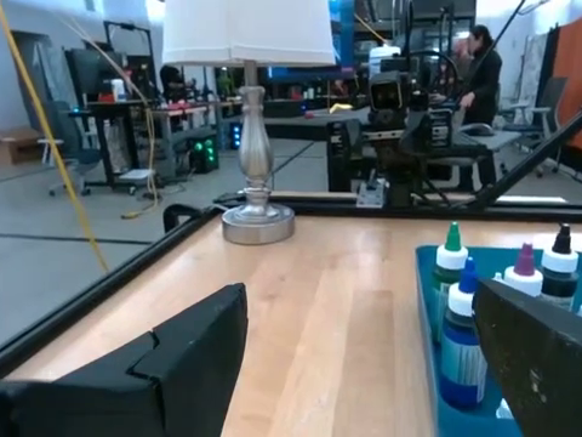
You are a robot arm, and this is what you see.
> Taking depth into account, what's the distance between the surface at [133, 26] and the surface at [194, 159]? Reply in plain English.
approx 6.2 ft
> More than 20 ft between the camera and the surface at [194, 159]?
no
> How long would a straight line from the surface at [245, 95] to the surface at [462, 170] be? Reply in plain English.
Best guess: 1.9 ft.
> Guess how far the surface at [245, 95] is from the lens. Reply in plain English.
Roughly 2.0 ft from the viewpoint.
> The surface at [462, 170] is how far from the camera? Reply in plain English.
It's 3.1 ft away.
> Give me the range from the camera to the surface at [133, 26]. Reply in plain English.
16.3 ft.
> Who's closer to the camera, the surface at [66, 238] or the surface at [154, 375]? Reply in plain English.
The surface at [154, 375], by the look of it.
